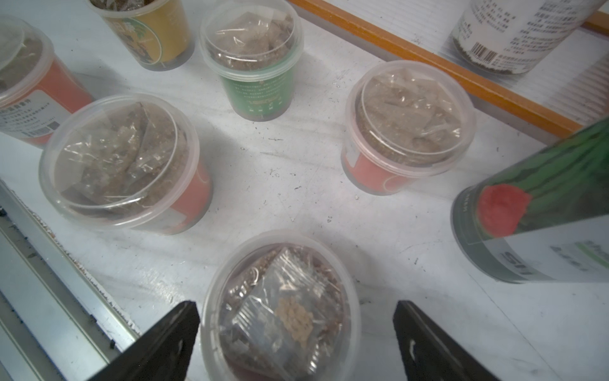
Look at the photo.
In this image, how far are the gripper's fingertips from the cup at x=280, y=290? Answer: 1.2cm.
